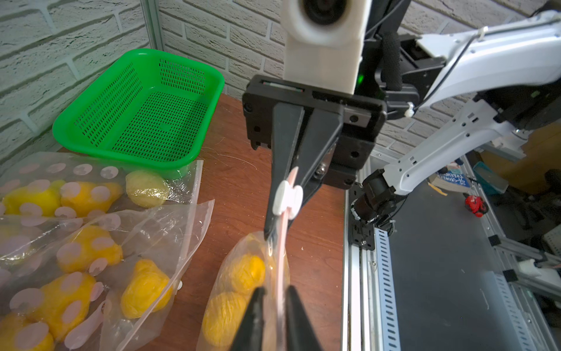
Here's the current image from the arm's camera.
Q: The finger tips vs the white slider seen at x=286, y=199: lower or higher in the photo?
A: Lower
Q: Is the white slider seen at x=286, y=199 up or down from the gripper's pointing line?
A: Up
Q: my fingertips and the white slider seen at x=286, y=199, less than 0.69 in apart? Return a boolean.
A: False
